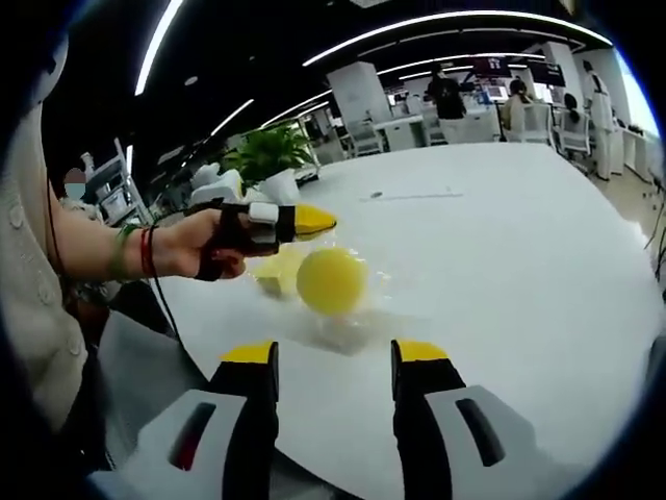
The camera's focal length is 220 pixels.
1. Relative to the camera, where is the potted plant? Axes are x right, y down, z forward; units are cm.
(-25.7, -32.5, 76.7)
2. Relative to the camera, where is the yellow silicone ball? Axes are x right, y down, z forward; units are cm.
(-0.3, 3.4, 23.1)
